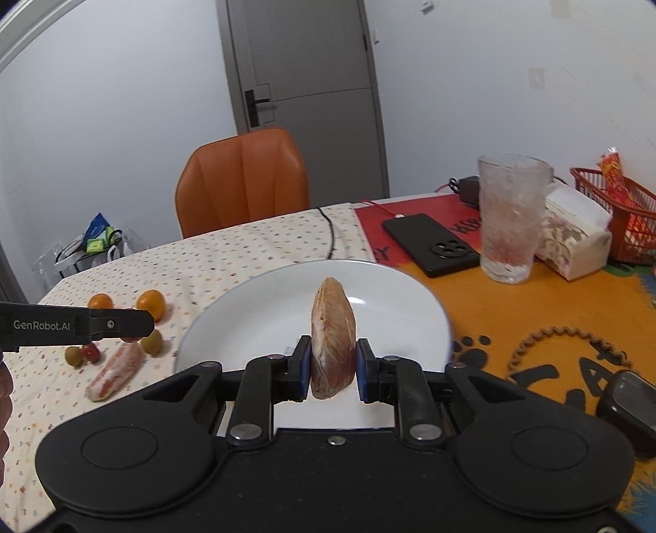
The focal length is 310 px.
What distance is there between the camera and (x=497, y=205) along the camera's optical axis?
265mm

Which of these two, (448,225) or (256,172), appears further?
(256,172)

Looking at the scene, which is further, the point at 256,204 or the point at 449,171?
the point at 449,171

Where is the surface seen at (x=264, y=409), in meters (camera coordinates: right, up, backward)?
(-0.017, -0.033, -0.065)

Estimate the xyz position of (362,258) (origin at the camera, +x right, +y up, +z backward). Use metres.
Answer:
(0.031, 0.015, -0.377)

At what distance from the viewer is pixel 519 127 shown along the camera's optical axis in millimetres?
633

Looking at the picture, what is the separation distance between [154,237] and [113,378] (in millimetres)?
1996

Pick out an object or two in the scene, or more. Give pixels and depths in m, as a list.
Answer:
- grey door (304, 99): 1.646 m
- peeled pinkish citrus segment (333, 340): 0.127 m

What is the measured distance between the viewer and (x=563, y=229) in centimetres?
27.1

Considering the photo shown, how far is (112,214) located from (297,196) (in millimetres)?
1693

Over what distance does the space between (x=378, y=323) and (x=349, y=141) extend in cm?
178.7

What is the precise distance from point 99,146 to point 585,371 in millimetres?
2433

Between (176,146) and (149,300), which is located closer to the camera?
(149,300)

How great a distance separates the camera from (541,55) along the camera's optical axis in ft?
1.453

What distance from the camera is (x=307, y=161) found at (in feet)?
6.053

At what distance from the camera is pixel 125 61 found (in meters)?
1.267

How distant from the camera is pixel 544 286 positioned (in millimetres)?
277

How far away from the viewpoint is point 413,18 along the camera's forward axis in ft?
3.037
